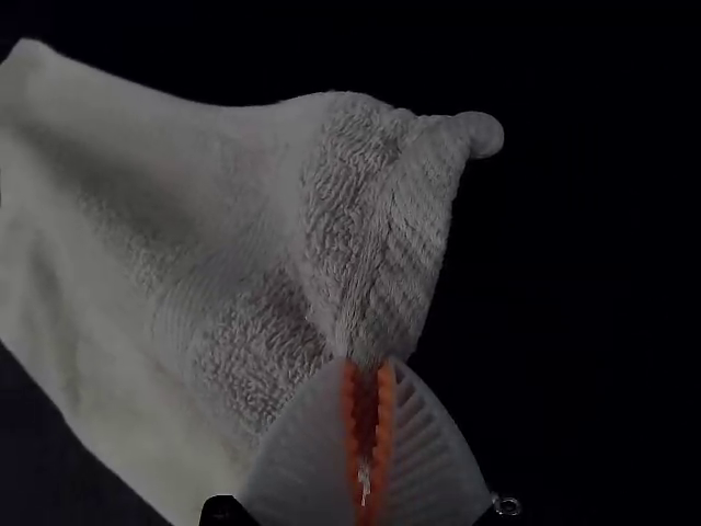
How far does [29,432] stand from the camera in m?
0.353

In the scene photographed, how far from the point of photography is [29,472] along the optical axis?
13.74 inches

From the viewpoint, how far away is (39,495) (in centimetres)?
33.9

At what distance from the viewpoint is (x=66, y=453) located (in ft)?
1.062

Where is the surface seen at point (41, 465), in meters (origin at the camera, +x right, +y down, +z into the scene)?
(-0.218, 0.131, 0.341)

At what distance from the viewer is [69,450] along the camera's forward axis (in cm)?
32.1

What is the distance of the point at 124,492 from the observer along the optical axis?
287 millimetres

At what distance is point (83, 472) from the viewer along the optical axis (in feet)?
1.021

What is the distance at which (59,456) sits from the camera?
0.328 m

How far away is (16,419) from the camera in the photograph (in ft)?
1.195
